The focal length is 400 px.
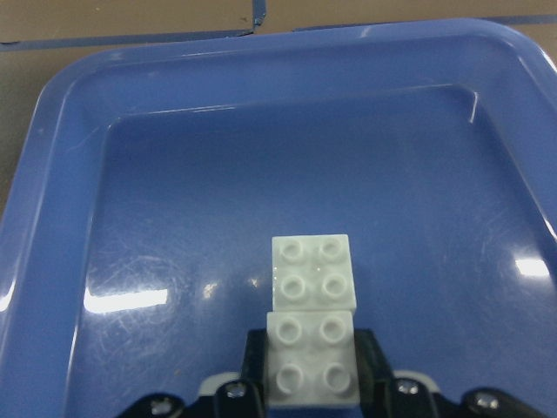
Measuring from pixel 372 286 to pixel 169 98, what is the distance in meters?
0.15

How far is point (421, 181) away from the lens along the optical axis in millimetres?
206

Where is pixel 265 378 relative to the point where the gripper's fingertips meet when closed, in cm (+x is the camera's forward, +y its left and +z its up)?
(-3.0, 1.7, 0.5)

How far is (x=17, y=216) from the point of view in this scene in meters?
0.17

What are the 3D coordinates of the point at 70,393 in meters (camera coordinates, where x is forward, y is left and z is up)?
(0.157, 0.084, -0.073)

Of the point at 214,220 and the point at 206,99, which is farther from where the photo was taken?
the point at 206,99

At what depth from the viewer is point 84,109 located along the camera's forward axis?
8.54 inches

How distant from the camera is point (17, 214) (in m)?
0.17

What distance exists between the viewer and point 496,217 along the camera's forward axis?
19.4 centimetres

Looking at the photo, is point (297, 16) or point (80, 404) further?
point (297, 16)

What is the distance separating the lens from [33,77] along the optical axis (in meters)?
0.26

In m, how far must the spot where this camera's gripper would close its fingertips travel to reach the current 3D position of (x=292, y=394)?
0.03

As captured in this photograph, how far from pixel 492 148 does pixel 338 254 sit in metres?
0.12

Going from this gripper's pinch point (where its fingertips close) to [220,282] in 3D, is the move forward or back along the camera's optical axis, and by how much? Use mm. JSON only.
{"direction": "forward", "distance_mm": 20}

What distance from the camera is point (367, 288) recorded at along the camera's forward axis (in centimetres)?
17.7

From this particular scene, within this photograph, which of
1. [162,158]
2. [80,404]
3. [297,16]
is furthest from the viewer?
[297,16]

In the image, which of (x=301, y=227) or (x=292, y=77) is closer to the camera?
(x=301, y=227)

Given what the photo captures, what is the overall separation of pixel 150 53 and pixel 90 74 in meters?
0.03

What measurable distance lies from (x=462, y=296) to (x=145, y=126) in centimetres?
18.8

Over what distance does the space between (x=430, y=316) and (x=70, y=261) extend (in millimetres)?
160

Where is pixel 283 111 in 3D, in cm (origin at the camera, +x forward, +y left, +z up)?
(23.6, 0.0, 5.6)

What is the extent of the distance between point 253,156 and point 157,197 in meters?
0.06

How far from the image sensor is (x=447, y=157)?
0.703 ft

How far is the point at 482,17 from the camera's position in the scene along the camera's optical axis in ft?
0.93

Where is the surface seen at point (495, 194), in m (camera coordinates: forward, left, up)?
(0.201, -0.106, 0.006)

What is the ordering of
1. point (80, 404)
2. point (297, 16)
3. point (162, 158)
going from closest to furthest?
point (80, 404), point (162, 158), point (297, 16)

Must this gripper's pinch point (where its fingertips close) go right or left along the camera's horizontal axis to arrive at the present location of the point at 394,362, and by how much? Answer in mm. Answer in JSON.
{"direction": "right", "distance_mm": 33}
